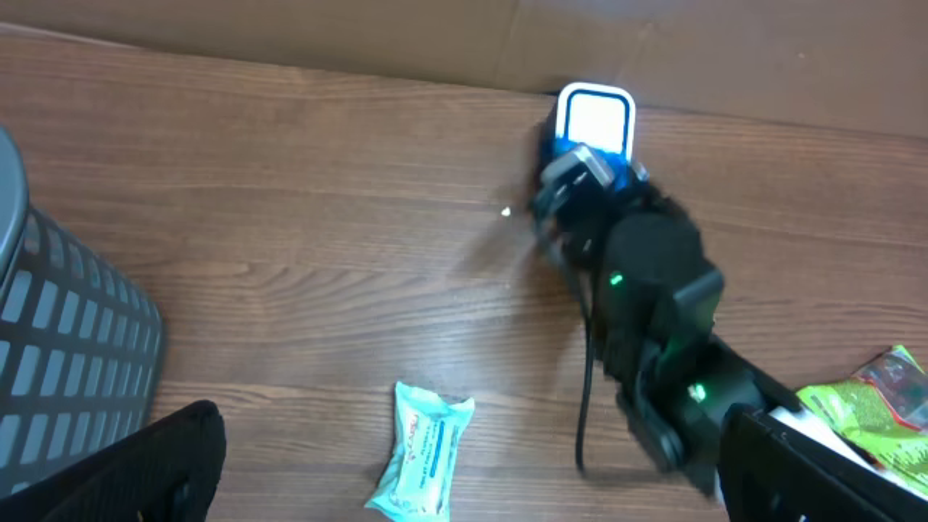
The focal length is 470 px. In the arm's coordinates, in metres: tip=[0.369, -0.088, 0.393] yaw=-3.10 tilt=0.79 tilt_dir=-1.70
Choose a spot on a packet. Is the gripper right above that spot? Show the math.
Packet: at (413, 490)
Where the gripper would land: (396, 419)
Error right in the picture ≈ 0.018 m
Error up in the picture ≈ -0.061 m
Picture right, in the arm's axes = (cos(yaw), sin(yaw)) = (cos(-3.10), sin(-3.10)) = (-0.999, -0.042)
Picture up, in the arm's axes = (-sin(yaw), cos(yaw)) = (0.042, -0.999)
Move = error right * picture right + error up * picture up = 0.018 * (-0.999, -0.042) + (-0.061) * (0.042, -0.999) = (-0.021, 0.060) m
Goal = tip + move = (0.369, -0.088) + (-0.021, 0.060) = (0.348, -0.028) m
Distance to move = sqrt((-0.021)^2 + 0.060^2) = 0.064 m
Lined up (within 0.02 m)? 0.064 >= 0.02, so no
